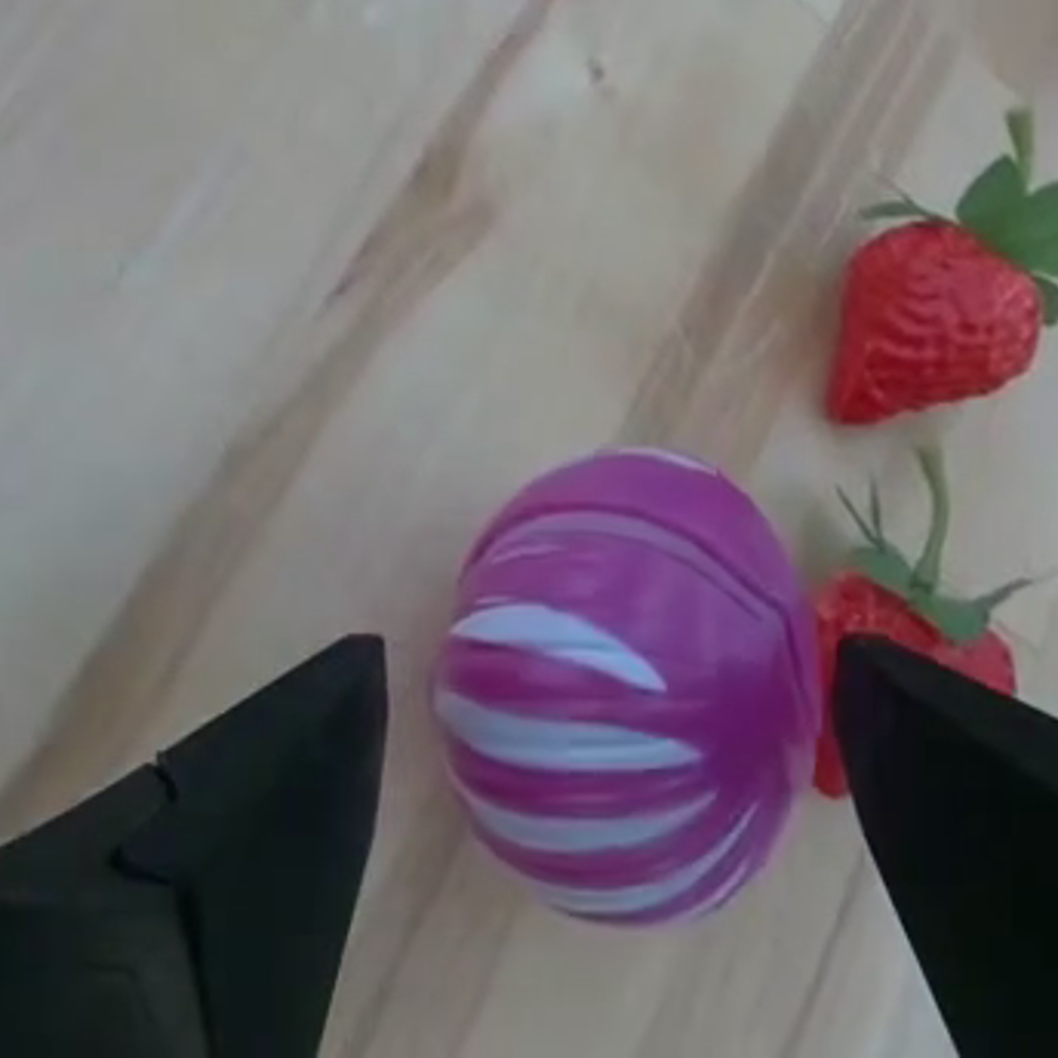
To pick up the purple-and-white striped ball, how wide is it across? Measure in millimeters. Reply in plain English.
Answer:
My estimate is 42 mm.
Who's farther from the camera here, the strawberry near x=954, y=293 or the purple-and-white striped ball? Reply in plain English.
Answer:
The strawberry is more distant.
